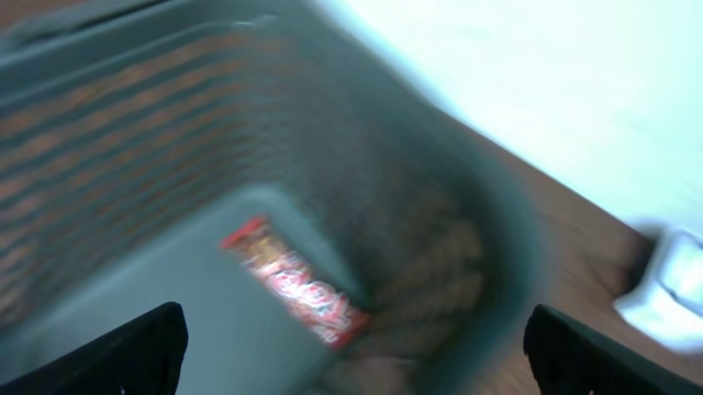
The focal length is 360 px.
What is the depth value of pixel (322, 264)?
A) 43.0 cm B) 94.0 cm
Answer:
A) 43.0 cm
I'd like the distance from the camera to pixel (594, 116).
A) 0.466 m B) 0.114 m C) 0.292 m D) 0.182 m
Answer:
A) 0.466 m
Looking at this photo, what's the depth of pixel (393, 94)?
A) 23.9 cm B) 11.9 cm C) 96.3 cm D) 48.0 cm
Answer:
A) 23.9 cm
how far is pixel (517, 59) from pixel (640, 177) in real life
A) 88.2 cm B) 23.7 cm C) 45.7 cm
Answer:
B) 23.7 cm
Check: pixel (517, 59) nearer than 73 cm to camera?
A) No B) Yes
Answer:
B) Yes
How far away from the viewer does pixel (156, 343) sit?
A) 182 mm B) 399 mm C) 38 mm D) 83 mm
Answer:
D) 83 mm
